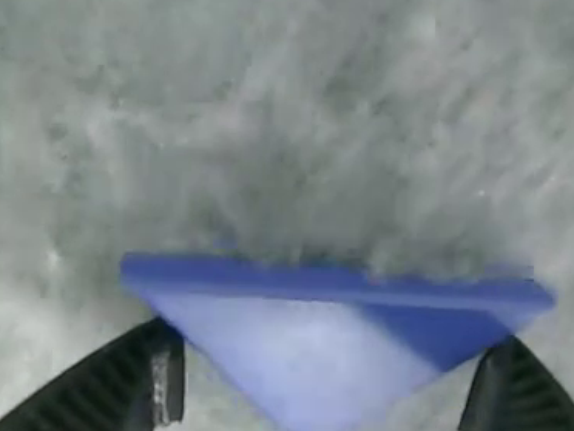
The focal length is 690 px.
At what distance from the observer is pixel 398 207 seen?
11.5 cm

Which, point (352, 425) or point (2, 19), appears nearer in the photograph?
point (2, 19)

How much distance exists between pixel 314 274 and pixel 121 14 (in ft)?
0.17

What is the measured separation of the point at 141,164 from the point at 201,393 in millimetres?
47

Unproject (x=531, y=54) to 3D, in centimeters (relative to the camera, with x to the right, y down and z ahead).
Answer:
(3.5, -2.3, 10.5)

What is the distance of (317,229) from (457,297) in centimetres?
2.4

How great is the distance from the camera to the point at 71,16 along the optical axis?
0.10m

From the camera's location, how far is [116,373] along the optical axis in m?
0.11

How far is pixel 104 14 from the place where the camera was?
0.10 meters

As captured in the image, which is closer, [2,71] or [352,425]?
[2,71]

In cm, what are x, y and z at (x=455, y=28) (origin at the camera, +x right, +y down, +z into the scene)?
(2.4, -2.7, 10.3)

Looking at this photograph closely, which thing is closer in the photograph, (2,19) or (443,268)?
(2,19)

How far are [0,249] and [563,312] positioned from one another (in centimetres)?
9.8

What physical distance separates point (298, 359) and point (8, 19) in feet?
0.23

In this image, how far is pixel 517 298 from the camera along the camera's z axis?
114mm

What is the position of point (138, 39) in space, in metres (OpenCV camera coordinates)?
(-0.022, -0.026, 0.101)

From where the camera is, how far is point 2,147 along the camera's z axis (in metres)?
0.11

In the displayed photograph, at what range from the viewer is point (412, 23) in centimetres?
10.2

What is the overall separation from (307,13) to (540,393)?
66mm

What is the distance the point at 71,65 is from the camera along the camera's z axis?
10.3 cm

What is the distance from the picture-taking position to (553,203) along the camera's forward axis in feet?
0.38
